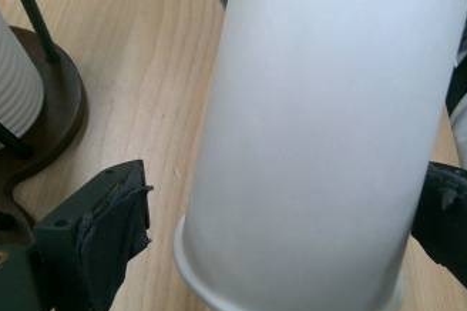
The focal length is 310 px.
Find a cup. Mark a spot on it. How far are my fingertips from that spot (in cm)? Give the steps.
Where the fingertips would meet: pixel (275, 176), depth ≈ 11.2 cm
Cup: pixel (315, 156), depth ≈ 6.7 cm
Ahead = object depth - fingertip depth = 6.7 - 11.2 = -4.5 cm
Right of the fingertips ≈ 0.5 cm
Down from the fingertips ≈ -0.5 cm
Total distance = √(ahead² + right² + down²) = √((-4.5)² + 0.5² + (-0.5)²) = 4.6 cm
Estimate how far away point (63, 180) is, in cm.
17.4
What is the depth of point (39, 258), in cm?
6.4
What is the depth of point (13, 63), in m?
0.147
